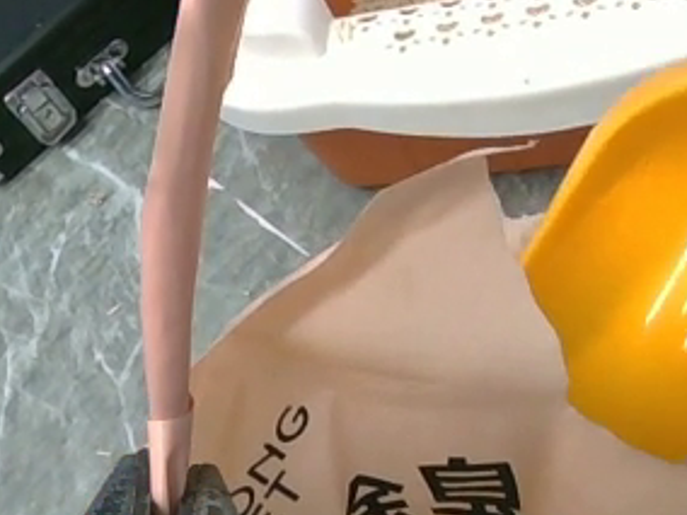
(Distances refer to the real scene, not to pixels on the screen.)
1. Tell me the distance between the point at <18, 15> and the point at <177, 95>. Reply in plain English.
Straight-line distance, the point at <18, 15> to the point at <177, 95>: 48.9 cm.
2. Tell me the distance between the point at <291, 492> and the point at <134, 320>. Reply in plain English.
Straight-line distance, the point at <291, 492> to the point at <134, 320>: 33.5 cm.
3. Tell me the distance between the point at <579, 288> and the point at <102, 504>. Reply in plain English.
Straight-line distance, the point at <579, 288> to the point at <102, 504>: 13.2 cm.
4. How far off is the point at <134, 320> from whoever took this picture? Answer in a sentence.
From the lens, the point at <134, 320> is about 48.3 cm away.
